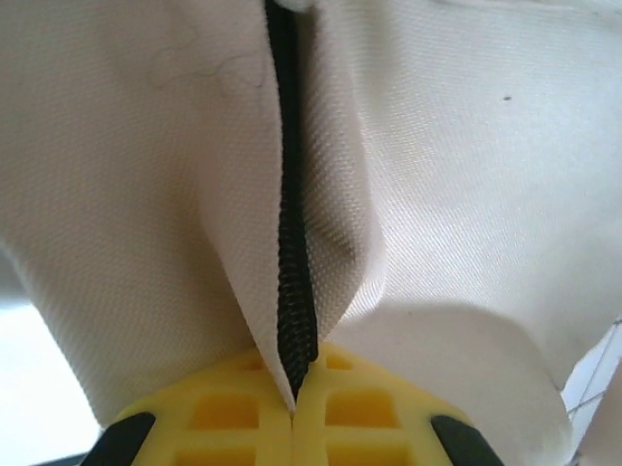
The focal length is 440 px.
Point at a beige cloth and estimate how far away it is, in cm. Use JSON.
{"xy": [106, 106], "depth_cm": 7.2}
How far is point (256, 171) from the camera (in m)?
0.07
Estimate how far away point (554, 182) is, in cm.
15.0
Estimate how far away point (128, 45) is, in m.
0.07
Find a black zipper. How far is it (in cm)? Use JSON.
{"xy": [297, 340], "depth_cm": 8.2}
